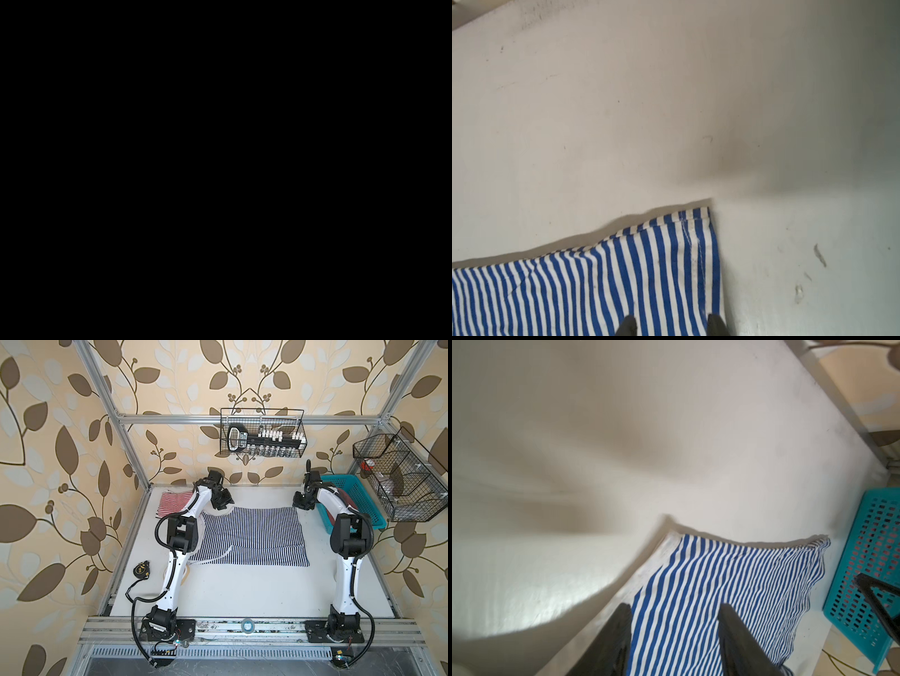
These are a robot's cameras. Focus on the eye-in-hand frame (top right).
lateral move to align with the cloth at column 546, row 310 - Left: 3.8 inches.
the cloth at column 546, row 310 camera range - 7.2 inches.
